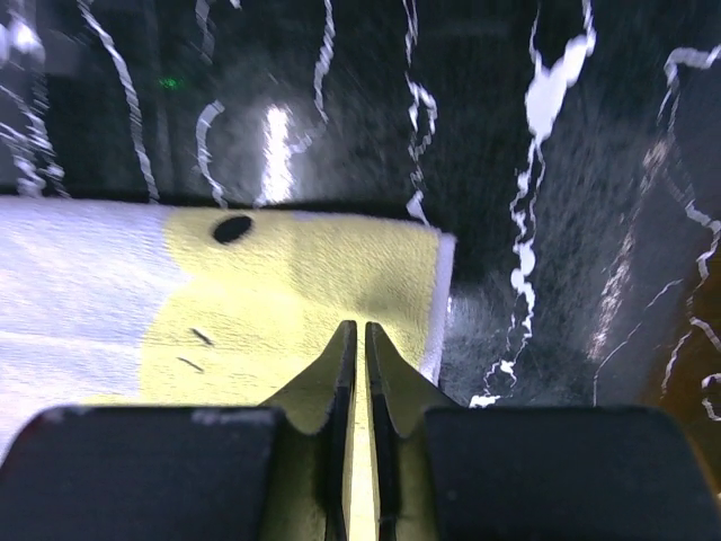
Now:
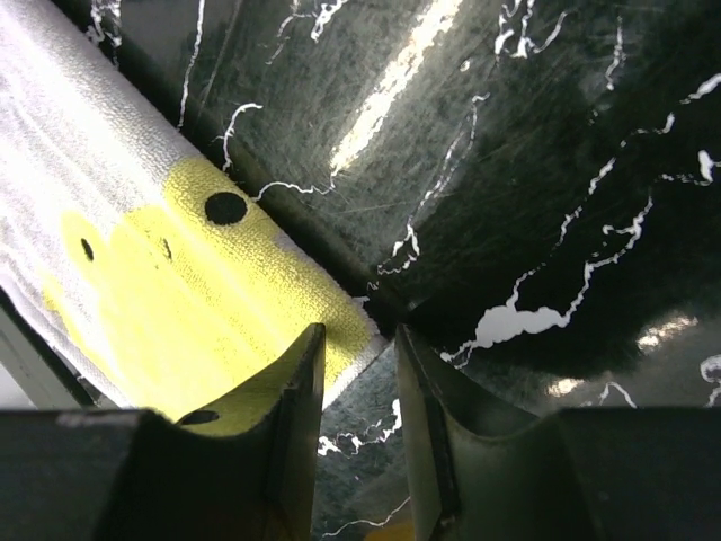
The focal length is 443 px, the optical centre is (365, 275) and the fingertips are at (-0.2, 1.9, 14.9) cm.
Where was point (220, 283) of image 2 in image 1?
[269, 315]
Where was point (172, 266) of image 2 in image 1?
[215, 352]
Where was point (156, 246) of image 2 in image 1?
[188, 342]
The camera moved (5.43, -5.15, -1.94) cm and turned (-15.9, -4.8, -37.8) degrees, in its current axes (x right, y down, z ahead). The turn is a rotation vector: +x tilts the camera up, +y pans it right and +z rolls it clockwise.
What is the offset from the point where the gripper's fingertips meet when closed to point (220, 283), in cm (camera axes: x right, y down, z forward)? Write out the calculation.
Same point in image 1: (269, 315)
Lens distortion: small
Corrected for the turn = (269, 315) rotated by (15.9, 4.8, 37.8) degrees = (338, 143)
Disparity in y = 143 - 283 = -140 px
Pixels from centre = 143 - 275 = -132 px
Depth = (focal length * move down - pixels from centre * move ahead) / disparity = (443 * (-5.15) - (-132) * (-1.94)) / (-140) = (-2281.45 - 256.08) / (-140) = -2537.53 / (-140) = 18.1 cm
Right of the camera = (x - centre x) * depth / focal length = (220 - 365) * 18.1 / 443 = -5.9 cm
Down from the camera = (y - centre y) * depth / focal length = (283 - 275) * 18.1 / 443 = 0.3 cm
From the fingertips = (right, down, depth) - fingertips = (-5.9, 0.3, 18.1) - (-0.2, 1.9, 14.9) = (-5.7, -1.6, 3.2) cm
Between the fingers? no
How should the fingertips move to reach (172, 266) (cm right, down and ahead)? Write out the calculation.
Same point in image 1: (215, 352)
Lens distortion: small
Corrected for the turn = (215, 352) rotated by (15.9, 4.8, 37.8) degrees = (274, 141)
Disparity in y = 141 - 266 = -125 px
Pixels from centre = 141 - 275 = -134 px
Depth = (focal length * move down - pixels from centre * move ahead) / disparity = (443 * (-5.15) - (-134) * (-1.94)) / (-125) = (-2281.45 - 259.96) / (-125) = -2541.41 / (-125) = 20.3 cm
Right of the camera = (x - centre x) * depth / focal length = (172 - 365) * 20.3 / 443 = -8.8 cm
Down from the camera = (y - centre y) * depth / focal length = (266 - 275) * 20.3 / 443 = -0.4 cm
From the fingertips = (right, down, depth) - fingertips = (-8.8, -0.4, 20.3) - (-0.2, 1.9, 14.9) = (-8.6, -2.3, 5.4) cm
Between the fingers? no
